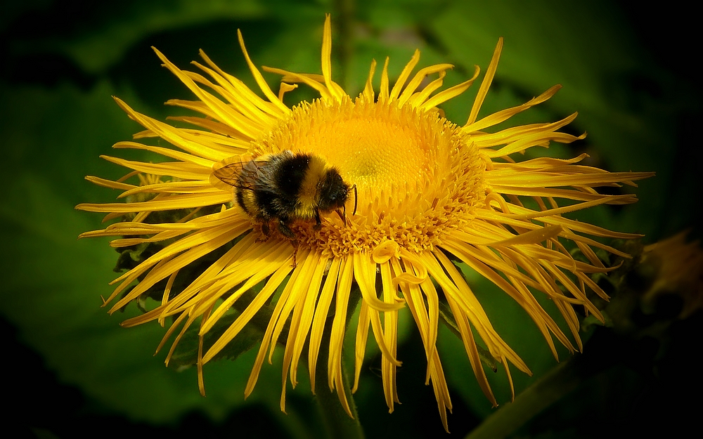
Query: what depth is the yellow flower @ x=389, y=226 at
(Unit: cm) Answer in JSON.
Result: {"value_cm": 11.1}
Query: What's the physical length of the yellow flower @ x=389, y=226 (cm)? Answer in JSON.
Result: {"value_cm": 7.3}
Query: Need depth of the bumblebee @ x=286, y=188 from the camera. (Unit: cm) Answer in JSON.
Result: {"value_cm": 11.2}
